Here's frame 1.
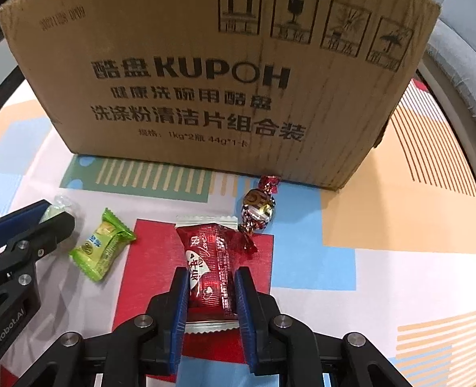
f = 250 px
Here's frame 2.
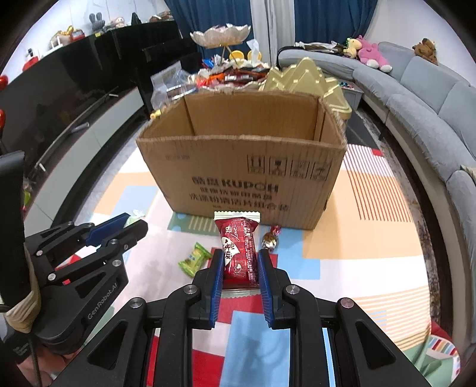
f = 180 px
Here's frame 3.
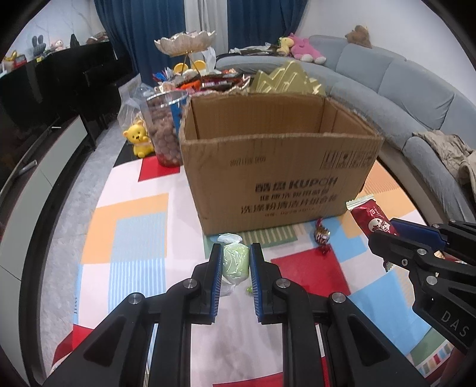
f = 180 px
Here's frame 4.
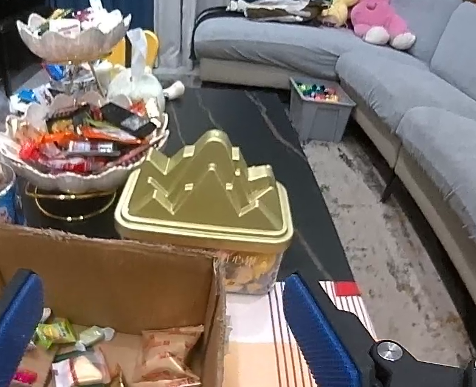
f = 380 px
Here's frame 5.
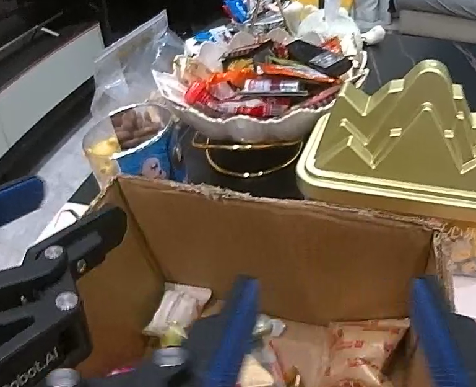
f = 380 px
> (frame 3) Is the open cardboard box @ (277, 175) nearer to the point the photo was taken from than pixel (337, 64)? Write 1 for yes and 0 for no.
1
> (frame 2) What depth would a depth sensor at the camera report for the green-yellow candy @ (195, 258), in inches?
9.7 inches.
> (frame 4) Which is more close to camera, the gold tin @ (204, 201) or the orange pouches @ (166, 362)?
The orange pouches.
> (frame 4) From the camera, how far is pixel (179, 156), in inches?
16.9 inches.
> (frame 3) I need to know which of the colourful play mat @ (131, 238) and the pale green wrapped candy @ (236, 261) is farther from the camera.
The colourful play mat.
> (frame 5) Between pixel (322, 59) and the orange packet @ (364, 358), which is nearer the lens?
The orange packet @ (364, 358).
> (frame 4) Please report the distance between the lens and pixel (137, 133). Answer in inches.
21.7 inches.
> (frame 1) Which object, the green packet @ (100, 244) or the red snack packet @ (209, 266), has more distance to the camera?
The green packet.
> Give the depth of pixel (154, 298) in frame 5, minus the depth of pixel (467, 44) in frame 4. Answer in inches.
-48.8 inches.
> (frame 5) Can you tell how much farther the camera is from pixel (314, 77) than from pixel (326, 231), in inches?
7.5 inches.
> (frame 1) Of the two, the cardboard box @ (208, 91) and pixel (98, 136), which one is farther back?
Pixel (98, 136).
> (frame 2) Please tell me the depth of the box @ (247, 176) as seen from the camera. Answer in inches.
7.7 inches.
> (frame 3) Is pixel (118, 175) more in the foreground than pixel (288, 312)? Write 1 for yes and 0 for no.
0
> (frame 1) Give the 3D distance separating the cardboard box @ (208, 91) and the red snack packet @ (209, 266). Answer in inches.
3.5 inches.
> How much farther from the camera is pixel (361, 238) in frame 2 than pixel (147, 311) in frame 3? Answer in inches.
7.2 inches.
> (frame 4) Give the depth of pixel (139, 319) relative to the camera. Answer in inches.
14.9 inches.
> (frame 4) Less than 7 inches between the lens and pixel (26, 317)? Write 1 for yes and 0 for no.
1
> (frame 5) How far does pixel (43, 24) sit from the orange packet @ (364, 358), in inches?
73.7 inches.
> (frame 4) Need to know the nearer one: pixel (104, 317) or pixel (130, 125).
Pixel (104, 317).
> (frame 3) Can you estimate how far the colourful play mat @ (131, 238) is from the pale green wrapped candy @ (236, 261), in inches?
8.9 inches.
